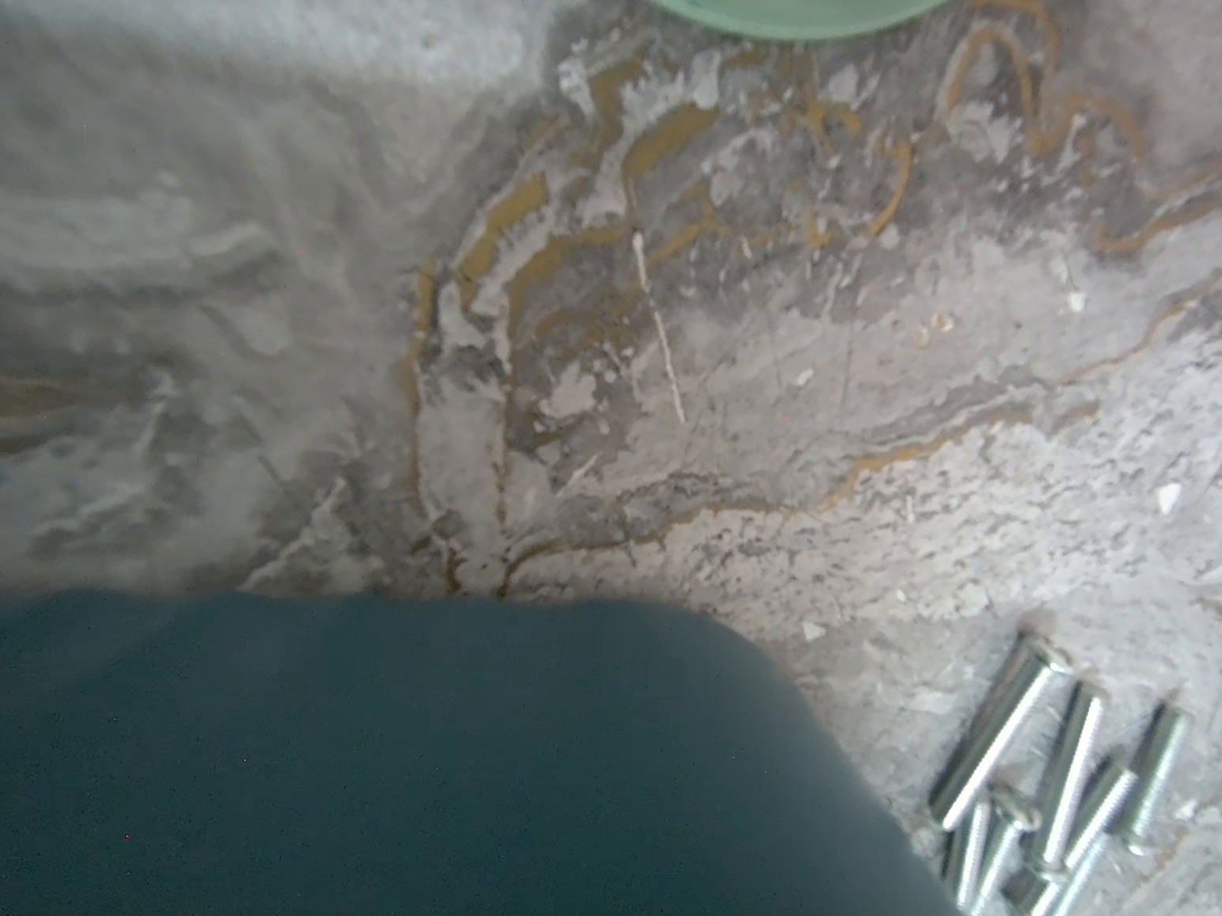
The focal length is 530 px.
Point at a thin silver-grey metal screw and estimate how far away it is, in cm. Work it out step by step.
Pixel: (1170, 724)
Edge pixels: (1127, 848), (1173, 706)
Size in the image = sqrt((1173 - 1127)^2 + (848 - 706)^2) = 149 px
Physical size: about 3.3 cm
Depth = focal length * physical size / size in the image = 530 * 3.3 / 149 = 11.7 cm
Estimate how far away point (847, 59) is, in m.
0.075
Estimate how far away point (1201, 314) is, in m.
0.097
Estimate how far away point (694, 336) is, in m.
0.081
